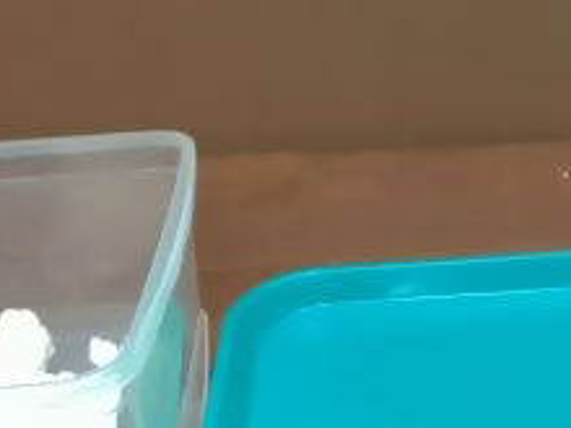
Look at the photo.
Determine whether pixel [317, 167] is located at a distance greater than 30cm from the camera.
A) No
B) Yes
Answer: B) Yes
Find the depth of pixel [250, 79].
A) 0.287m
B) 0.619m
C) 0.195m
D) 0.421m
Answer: B) 0.619m
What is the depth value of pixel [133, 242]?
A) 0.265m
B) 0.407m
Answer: B) 0.407m
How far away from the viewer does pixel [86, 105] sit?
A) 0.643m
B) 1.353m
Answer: A) 0.643m
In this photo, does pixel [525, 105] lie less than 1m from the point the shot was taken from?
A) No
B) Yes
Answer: B) Yes
